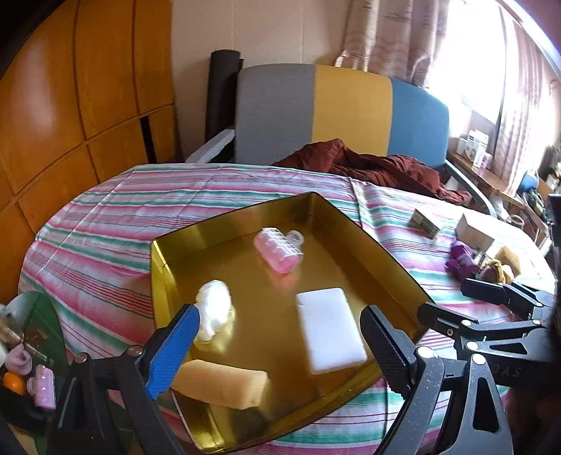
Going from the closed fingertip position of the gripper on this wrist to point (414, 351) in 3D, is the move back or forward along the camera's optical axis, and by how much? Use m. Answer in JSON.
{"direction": "back", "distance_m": 0.064}

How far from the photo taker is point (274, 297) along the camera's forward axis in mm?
268

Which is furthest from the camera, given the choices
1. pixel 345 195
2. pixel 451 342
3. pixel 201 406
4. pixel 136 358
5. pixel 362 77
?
pixel 362 77

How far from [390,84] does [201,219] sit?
1067 mm

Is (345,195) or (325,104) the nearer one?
(345,195)

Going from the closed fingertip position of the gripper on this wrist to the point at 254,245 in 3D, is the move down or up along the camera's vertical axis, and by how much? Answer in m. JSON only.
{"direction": "up", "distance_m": 0.033}

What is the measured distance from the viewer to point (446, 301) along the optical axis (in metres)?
0.249

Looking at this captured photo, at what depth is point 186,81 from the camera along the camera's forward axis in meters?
0.978

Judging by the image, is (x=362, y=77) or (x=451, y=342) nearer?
(x=451, y=342)

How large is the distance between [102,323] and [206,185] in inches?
14.98

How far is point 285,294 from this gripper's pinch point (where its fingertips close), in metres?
0.144

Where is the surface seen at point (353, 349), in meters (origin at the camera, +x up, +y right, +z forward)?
(-0.105, 0.075, 0.189)

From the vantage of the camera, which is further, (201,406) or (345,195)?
(345,195)

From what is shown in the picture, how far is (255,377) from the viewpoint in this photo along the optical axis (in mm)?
146

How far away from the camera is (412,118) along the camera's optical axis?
2.552 ft

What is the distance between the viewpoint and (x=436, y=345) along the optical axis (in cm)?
20.2

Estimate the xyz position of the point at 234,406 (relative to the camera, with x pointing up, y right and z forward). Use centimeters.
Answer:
(-12.1, -3.3, 12.5)

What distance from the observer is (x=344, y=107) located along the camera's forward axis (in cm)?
82.2

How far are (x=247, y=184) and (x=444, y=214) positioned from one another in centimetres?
51.5

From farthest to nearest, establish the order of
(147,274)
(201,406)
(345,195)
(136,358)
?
1. (345,195)
2. (147,274)
3. (201,406)
4. (136,358)

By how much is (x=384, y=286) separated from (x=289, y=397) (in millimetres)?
193

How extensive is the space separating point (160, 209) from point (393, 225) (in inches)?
19.30

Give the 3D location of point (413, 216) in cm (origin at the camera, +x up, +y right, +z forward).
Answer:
(6.1, 28.7, 39.4)

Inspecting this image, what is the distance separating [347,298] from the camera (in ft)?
0.876

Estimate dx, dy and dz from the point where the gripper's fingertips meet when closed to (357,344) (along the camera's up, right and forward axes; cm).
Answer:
(-6.7, 8.0, 6.2)

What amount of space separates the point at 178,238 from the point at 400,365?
0.304 meters

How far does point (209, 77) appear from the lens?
34.37 inches
